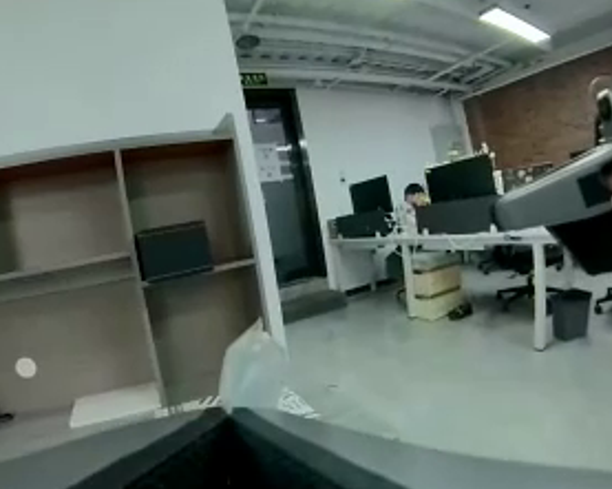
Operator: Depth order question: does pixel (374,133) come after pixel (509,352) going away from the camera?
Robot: Yes.
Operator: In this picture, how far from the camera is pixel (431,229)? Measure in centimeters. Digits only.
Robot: 295
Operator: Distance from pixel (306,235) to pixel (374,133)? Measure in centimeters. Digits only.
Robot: 188
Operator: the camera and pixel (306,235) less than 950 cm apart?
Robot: Yes.
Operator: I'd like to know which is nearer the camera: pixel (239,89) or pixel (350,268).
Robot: pixel (239,89)
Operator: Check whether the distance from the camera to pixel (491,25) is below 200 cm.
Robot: No.
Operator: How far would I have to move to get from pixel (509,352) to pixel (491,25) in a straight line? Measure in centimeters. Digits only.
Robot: 378
